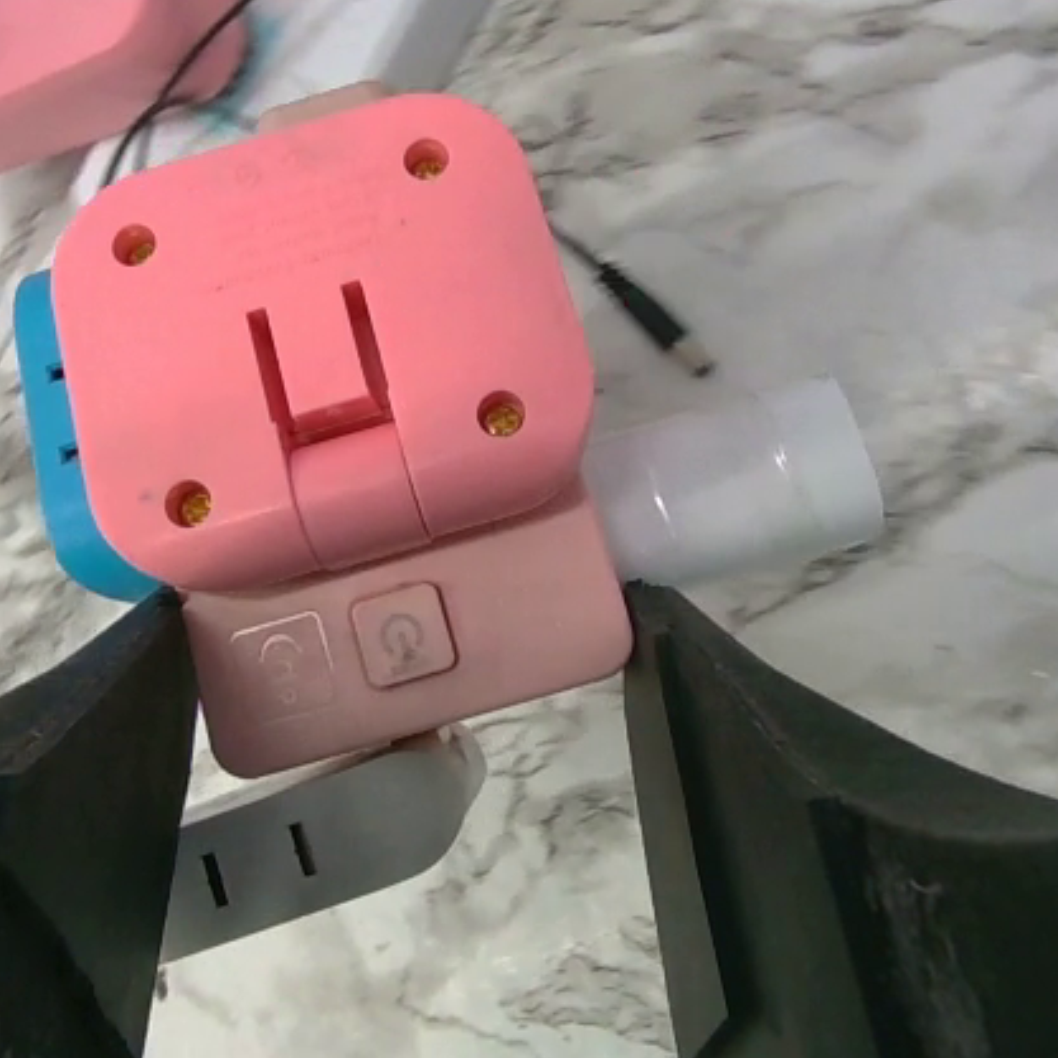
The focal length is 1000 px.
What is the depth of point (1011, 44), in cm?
21.4
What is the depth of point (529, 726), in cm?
25.9
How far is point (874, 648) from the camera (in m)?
0.223
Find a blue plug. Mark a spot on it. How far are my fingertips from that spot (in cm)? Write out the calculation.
Where the fingertips would meet: pixel (430, 607), depth ≈ 14.9 cm
Blue plug: pixel (97, 569), depth ≈ 14.2 cm
Ahead = object depth - fingertip depth = 14.2 - 14.9 = -0.7 cm
Right of the fingertips ≈ -4.7 cm
Down from the fingertips ≈ -0.6 cm
Straight-line distance = √(ahead² + right² + down²) = √((-0.7)² + (-4.7)² + (-0.6)²) = 4.8 cm
